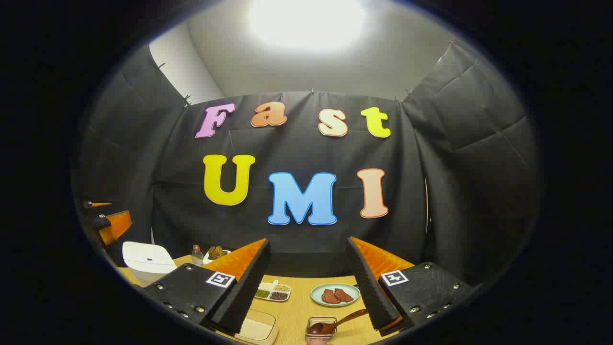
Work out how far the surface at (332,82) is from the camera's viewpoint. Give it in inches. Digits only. 69.6
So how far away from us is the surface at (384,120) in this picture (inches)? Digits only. 35.4
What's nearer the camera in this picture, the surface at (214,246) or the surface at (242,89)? surface at (214,246)
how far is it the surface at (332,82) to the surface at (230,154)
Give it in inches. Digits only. 72.0
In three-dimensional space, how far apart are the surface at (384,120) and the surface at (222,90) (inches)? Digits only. 100.0
